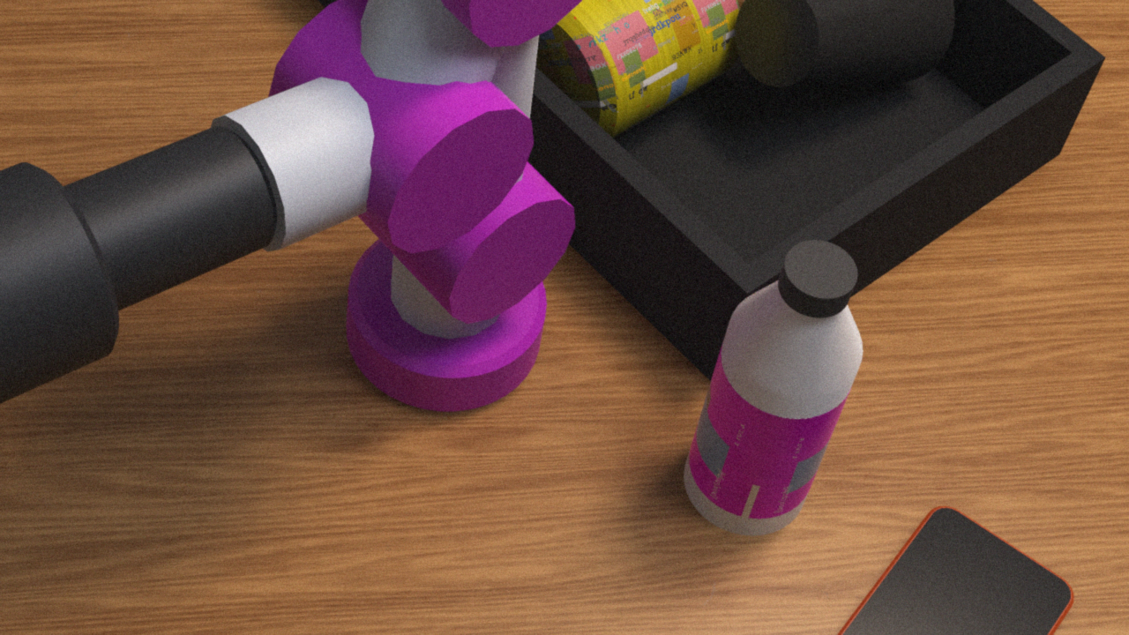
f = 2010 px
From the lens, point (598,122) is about 100.3 centimeters away.
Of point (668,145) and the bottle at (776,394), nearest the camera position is the bottle at (776,394).
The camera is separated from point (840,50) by 100.4 centimeters.
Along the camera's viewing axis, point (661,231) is 93.8 centimeters out.
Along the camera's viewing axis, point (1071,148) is 109.2 centimeters out.
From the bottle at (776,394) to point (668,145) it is 25.5 centimeters.
